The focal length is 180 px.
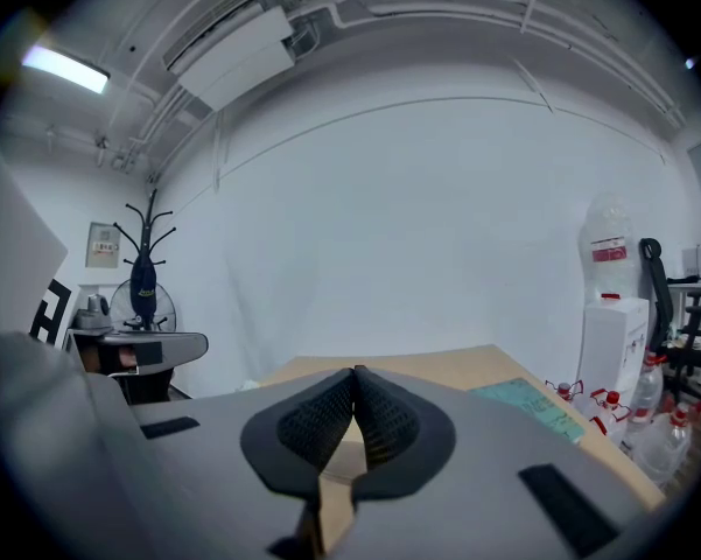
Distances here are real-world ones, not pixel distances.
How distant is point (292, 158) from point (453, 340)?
4.886ft

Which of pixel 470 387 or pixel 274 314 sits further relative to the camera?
pixel 274 314

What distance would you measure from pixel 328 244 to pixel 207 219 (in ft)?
4.177

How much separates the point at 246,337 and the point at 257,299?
31.3cm

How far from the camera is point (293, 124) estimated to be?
42.75 inches

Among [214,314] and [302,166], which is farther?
[214,314]

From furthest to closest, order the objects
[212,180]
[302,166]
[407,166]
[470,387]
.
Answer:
1. [212,180]
2. [302,166]
3. [407,166]
4. [470,387]

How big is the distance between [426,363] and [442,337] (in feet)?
0.581

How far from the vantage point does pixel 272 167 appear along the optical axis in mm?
1108

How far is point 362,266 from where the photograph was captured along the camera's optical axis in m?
0.915

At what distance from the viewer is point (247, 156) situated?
1.198 m

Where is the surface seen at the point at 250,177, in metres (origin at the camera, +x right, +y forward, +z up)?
(-0.783, 1.169, 0.795)

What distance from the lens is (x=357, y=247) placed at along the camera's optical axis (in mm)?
925

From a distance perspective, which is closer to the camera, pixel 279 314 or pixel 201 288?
pixel 279 314

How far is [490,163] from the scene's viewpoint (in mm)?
736

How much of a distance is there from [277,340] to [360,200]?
0.989 metres

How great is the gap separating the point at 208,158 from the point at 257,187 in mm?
1088

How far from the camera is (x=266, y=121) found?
3.915 feet

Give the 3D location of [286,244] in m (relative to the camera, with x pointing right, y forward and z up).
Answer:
(-0.394, 1.048, 0.219)

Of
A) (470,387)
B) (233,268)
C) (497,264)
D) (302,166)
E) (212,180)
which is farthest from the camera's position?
(212,180)

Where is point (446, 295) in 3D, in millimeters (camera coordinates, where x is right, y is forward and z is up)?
(463, 801, -77)

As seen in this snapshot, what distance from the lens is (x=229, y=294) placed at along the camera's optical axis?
119.9cm

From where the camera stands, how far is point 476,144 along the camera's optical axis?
75.3 cm
